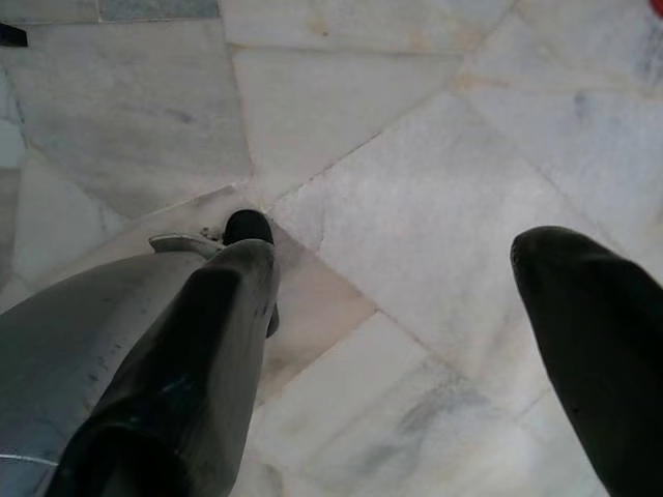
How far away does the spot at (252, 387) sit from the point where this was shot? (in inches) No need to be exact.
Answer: 3 inches
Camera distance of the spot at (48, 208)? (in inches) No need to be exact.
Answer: 24 inches
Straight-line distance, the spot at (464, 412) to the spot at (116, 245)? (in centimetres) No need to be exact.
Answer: 60 centimetres
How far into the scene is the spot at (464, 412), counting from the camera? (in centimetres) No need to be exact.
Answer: 68 centimetres
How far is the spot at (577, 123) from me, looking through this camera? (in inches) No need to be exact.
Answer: 25 inches
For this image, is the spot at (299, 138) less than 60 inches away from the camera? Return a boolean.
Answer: true
